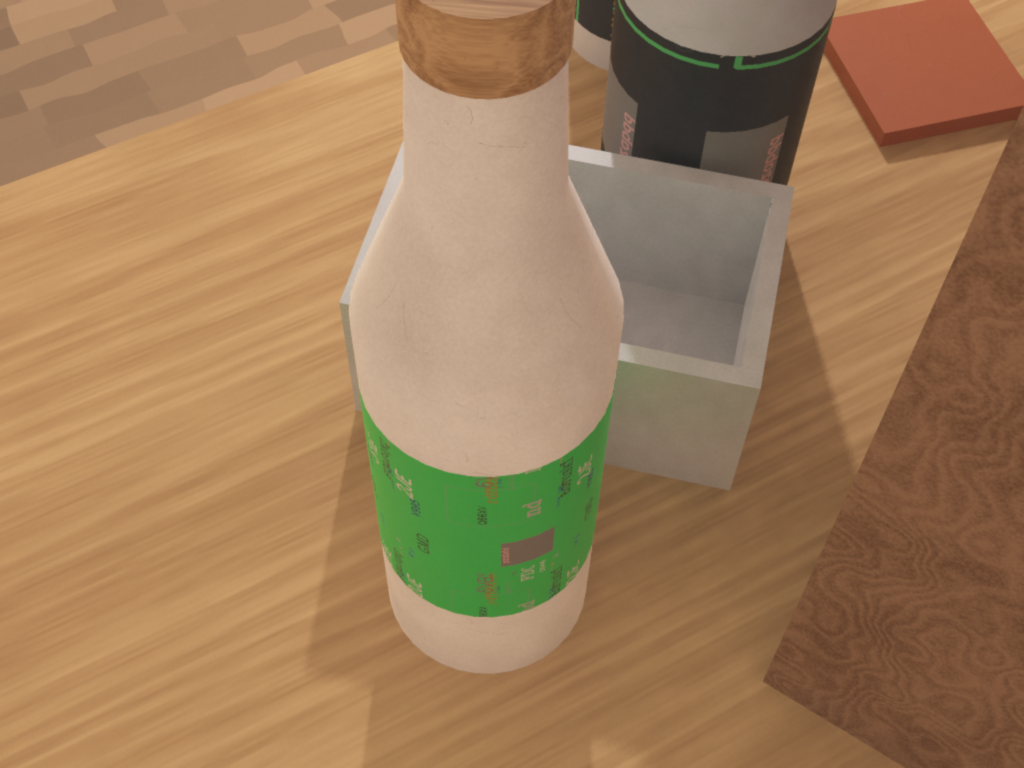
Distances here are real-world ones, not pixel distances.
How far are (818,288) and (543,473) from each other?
0.676ft

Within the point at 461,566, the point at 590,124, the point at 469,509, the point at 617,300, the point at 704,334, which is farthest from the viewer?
the point at 590,124

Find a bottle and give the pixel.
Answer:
(486, 340)

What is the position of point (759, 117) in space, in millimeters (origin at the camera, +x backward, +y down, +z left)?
(-411, -81, -76)

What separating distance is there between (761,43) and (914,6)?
0.627 feet

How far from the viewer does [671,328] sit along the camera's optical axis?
45.8cm

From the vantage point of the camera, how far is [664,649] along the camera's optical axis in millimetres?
397

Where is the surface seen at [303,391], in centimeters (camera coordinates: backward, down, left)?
(-44.6, 0.2, 6.9)

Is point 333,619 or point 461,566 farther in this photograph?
point 333,619

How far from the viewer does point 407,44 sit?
8.74 inches

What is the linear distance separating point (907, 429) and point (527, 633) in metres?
0.14

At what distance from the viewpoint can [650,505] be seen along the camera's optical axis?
1.390ft

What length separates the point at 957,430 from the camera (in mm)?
262

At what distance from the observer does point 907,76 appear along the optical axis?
0.52 m

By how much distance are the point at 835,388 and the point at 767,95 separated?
10.4 centimetres

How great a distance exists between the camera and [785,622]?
15.84 inches

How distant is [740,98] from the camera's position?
1.321 feet

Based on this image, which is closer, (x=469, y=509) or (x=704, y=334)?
(x=469, y=509)
